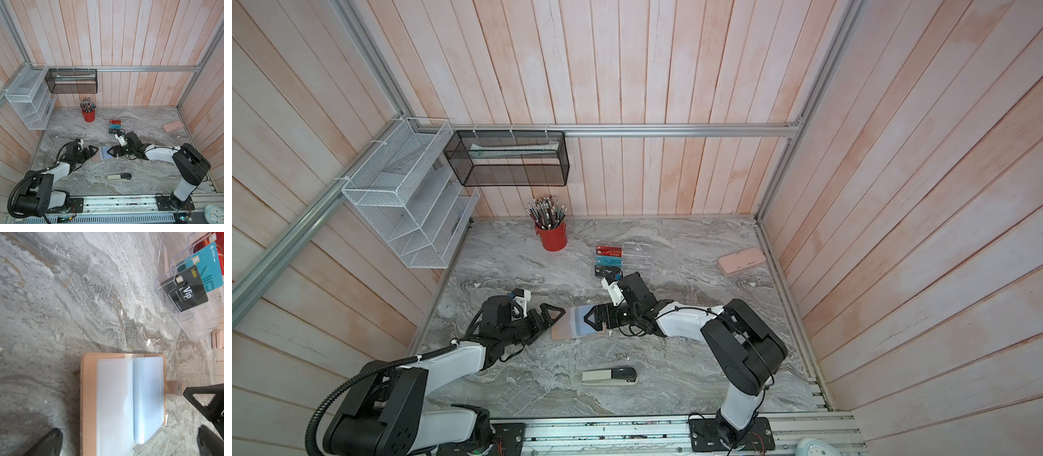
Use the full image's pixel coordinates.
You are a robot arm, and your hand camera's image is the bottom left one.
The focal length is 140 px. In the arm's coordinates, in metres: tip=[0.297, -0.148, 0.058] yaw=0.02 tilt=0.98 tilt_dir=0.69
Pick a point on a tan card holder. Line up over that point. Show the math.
Tan card holder: pixel (114, 409)
Spot straight below the gripper: (103, 421)
Gap right in the picture ≈ 0.015 m
Gap up in the picture ≈ 0.006 m
Picture right, in the arm's axes = (cos(yaw), sin(yaw)) = (cos(0.02), sin(0.02)) = (1.000, 0.020)
Picture up, in the arm's axes = (-sin(yaw), cos(yaw)) = (-0.020, 1.000)
Move = gap right * picture right + gap up * picture up = 0.015 * (1.000, 0.020) + 0.006 * (-0.020, 1.000) = (0.015, 0.006) m
New position = tip + move = (0.297, -0.148) + (0.015, 0.006) = (0.312, -0.142) m
Distance to move = sqrt(0.015^2 + 0.006^2) = 0.016 m
Lined up to begin with (within 0.02 m)? 0.016 < 0.02, so yes
